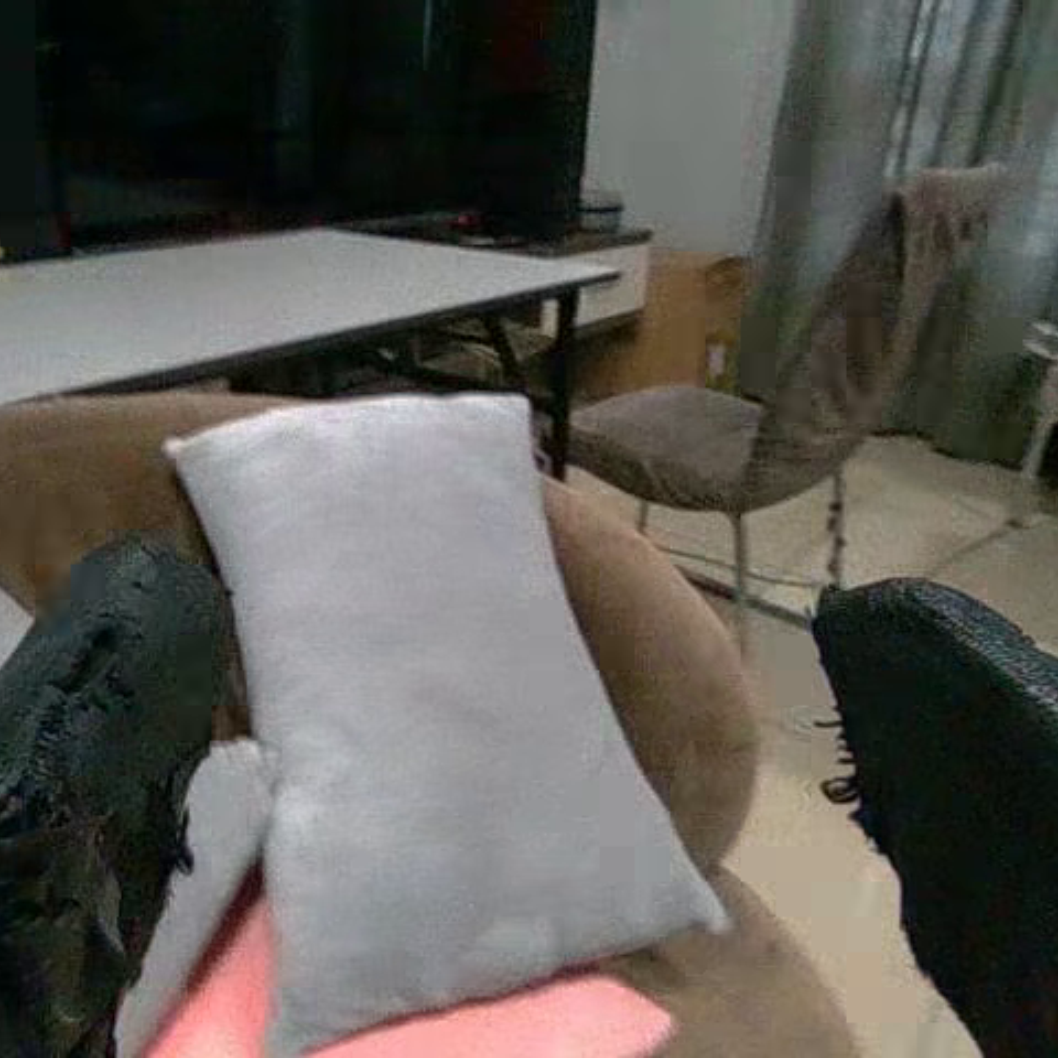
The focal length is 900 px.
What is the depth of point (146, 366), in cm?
87.9
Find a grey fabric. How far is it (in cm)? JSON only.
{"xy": [470, 838], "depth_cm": 47.9}
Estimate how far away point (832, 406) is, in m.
1.325
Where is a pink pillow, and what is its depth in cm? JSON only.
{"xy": [587, 1015], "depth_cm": 50.2}
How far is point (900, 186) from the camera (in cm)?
112.5
